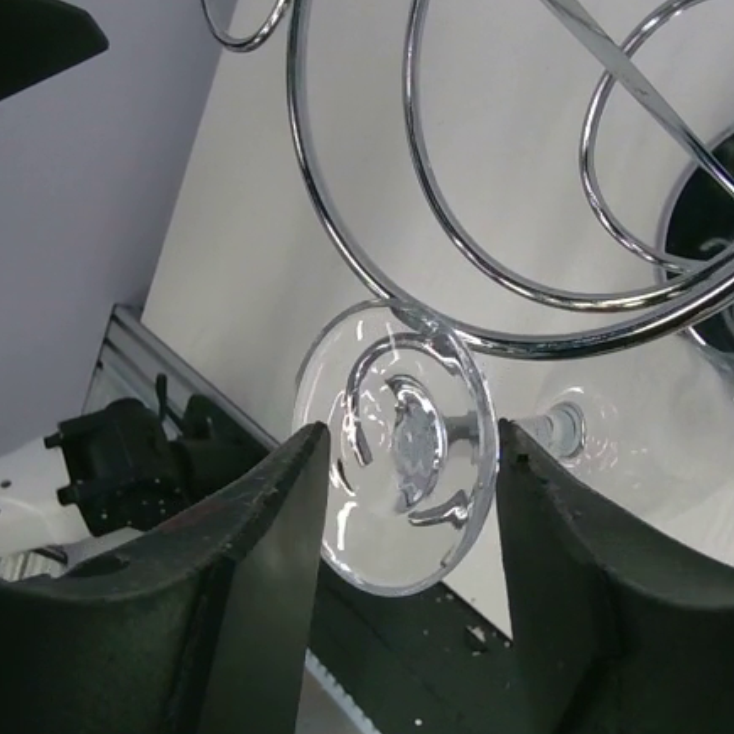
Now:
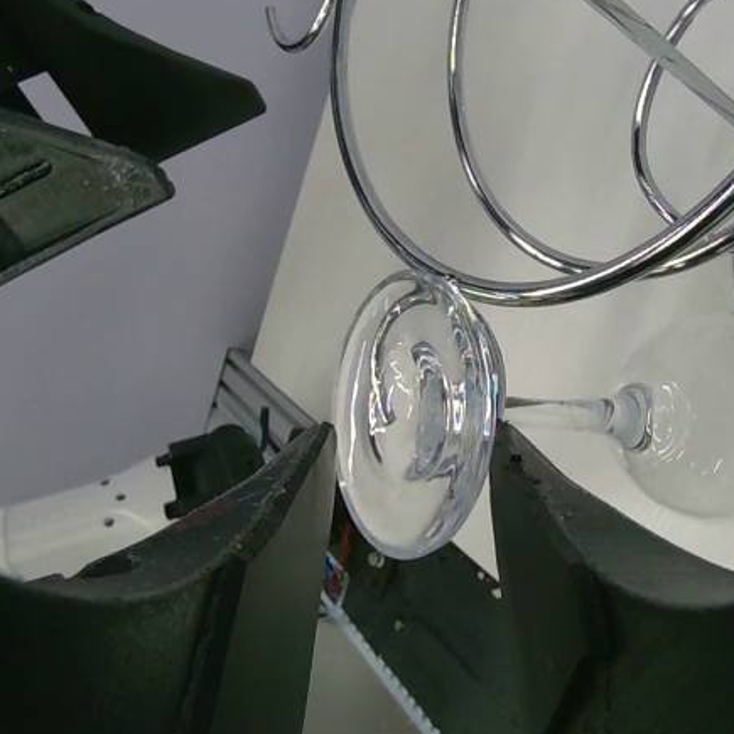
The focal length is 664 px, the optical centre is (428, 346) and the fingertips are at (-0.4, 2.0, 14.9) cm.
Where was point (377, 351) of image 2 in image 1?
[357, 381]
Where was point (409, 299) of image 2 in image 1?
[399, 340]
